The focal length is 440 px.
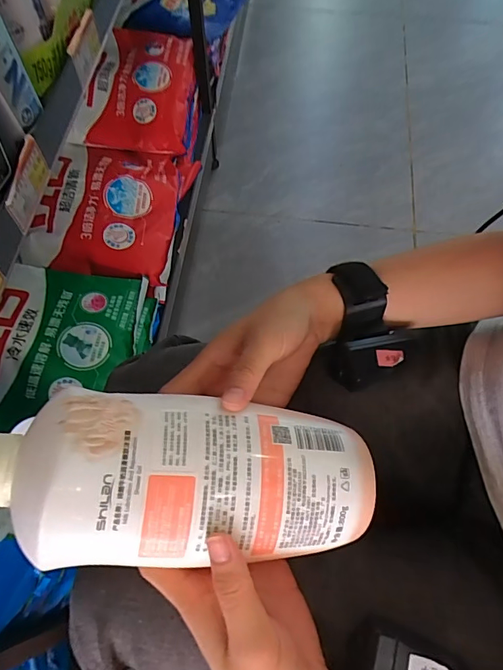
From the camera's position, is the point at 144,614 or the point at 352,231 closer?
the point at 144,614

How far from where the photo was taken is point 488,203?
1.013m

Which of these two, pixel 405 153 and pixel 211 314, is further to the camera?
pixel 405 153

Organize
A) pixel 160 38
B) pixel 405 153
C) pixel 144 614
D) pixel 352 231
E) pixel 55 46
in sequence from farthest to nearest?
pixel 405 153 → pixel 352 231 → pixel 160 38 → pixel 55 46 → pixel 144 614

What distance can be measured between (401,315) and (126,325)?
40.7 centimetres

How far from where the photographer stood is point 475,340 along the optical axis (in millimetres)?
382

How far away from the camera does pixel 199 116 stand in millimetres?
898

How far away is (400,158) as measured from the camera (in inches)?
42.34

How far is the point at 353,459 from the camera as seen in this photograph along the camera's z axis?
0.835 feet

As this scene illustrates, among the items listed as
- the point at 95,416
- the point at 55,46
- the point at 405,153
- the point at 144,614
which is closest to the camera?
the point at 95,416

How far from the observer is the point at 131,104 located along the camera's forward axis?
783 mm

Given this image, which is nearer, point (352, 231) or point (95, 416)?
point (95, 416)

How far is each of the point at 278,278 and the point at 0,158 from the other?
65.3cm

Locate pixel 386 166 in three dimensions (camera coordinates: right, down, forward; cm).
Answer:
(32.4, -40.5, 105.6)

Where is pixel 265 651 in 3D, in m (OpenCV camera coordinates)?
(0.007, 0.148, 0.205)

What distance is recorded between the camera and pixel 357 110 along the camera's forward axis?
1.156 meters

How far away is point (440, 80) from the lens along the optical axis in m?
1.186

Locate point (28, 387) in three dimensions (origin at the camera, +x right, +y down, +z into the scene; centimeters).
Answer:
(-28.5, 6.8, 56.1)

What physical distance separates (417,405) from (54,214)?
24.13 inches

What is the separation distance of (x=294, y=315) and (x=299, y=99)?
110.6cm

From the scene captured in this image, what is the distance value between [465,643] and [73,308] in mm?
566

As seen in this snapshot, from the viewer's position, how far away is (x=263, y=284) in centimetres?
93.4

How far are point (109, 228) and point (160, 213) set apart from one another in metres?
0.087
